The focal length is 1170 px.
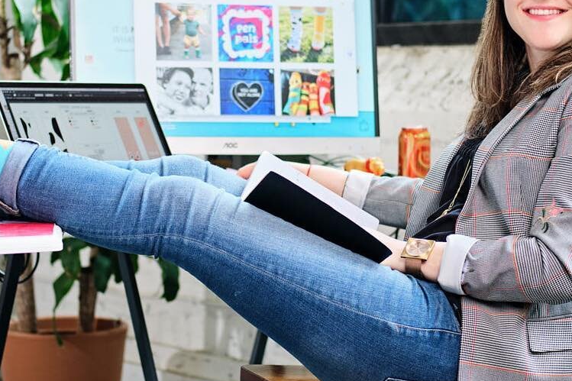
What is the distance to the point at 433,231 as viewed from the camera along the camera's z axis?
1744mm

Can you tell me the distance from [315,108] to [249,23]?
221 mm

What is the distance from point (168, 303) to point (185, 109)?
119cm

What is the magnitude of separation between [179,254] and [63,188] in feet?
0.56

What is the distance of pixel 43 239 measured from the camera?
137 cm

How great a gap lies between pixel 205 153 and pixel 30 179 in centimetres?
86

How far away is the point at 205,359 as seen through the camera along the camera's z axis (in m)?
3.30

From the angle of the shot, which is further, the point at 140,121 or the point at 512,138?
the point at 140,121

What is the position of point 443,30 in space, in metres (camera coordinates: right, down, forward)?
(0.39, -0.40, 2.93)

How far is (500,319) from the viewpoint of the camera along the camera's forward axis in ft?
4.98

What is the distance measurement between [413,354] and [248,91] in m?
1.00

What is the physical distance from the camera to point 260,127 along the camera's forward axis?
2379 millimetres

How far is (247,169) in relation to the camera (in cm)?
193

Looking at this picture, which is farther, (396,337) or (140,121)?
(140,121)

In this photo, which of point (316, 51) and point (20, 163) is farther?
point (316, 51)

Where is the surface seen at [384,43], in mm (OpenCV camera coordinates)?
(258, -384, 3061)

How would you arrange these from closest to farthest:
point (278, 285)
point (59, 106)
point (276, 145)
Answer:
point (278, 285), point (59, 106), point (276, 145)

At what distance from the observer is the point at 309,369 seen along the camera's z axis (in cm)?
159

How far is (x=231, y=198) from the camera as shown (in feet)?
5.00

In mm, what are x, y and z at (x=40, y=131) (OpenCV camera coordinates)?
(-415, -100, 1965)

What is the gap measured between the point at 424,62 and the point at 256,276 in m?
1.55

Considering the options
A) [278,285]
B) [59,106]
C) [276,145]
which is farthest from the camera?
[276,145]

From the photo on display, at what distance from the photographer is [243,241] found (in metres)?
1.48
